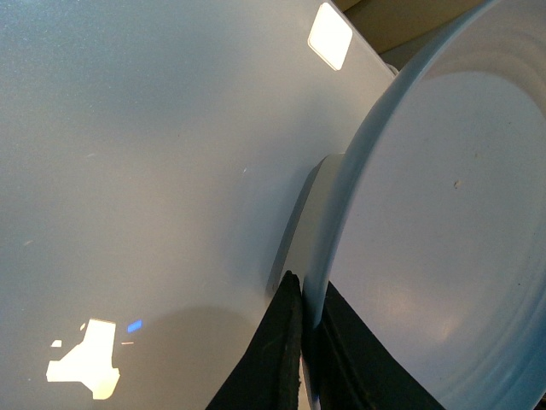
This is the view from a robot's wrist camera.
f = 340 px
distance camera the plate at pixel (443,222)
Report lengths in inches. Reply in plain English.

The plate at pixel (443,222) lies at roughly 5.6 inches from the camera.

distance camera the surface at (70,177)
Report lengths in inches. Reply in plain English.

The surface at (70,177) lies at roughly 12.6 inches from the camera.

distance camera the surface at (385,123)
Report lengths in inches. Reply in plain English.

The surface at (385,123) lies at roughly 3.3 inches from the camera.

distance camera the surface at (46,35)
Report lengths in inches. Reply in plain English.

The surface at (46,35) lies at roughly 12.0 inches from the camera.

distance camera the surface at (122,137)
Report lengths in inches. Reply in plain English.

The surface at (122,137) lies at roughly 13.6 inches from the camera.

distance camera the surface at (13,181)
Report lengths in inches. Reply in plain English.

The surface at (13,181) lies at roughly 11.5 inches from the camera.

